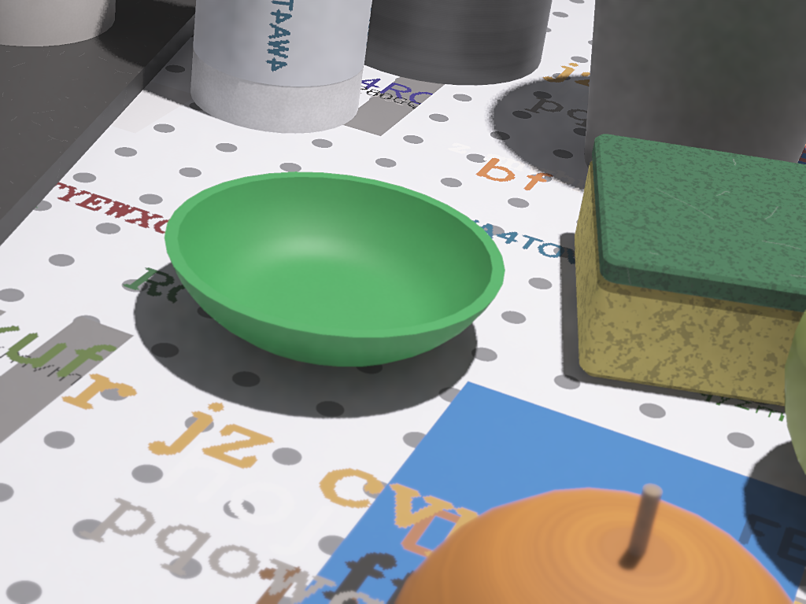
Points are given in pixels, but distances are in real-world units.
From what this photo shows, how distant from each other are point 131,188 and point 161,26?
105mm

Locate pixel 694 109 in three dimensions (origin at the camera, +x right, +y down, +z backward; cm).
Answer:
(8.0, -5.3, -42.4)

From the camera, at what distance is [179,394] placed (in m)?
0.33

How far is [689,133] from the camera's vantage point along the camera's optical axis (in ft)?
1.41

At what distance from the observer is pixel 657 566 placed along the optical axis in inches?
8.05

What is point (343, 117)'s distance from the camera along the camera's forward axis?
0.47 metres

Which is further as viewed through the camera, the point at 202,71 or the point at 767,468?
the point at 202,71

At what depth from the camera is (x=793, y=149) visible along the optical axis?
441mm

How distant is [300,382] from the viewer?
1.121ft

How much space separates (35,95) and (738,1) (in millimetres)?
197

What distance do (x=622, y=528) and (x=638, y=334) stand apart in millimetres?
144

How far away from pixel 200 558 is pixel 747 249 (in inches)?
5.89

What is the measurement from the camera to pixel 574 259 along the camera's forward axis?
0.41 meters

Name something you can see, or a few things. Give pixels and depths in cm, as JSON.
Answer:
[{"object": "bowl", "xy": [333, 266], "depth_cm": 38.1}]

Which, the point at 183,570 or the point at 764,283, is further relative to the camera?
the point at 764,283

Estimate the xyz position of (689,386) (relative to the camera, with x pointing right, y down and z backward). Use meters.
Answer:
(0.066, 0.020, -0.357)

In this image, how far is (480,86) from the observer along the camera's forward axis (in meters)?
0.51

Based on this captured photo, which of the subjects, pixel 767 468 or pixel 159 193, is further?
pixel 159 193
